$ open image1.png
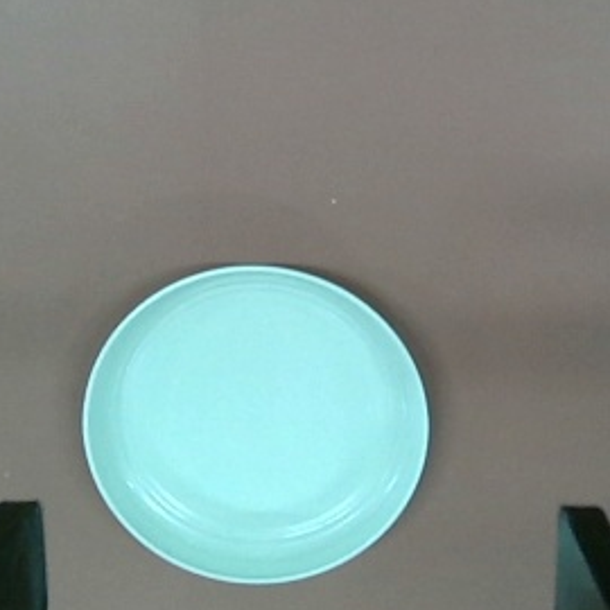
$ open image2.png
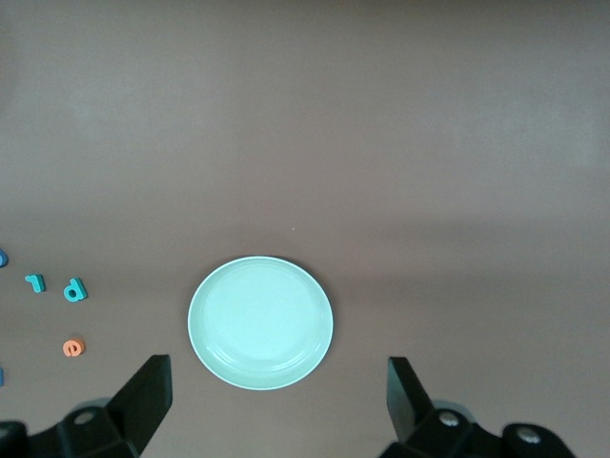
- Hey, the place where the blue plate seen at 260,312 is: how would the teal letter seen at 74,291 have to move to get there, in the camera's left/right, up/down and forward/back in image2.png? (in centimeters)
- 26.1 cm right, 3.0 cm down, 0.6 cm forward
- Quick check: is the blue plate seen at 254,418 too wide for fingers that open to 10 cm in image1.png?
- yep
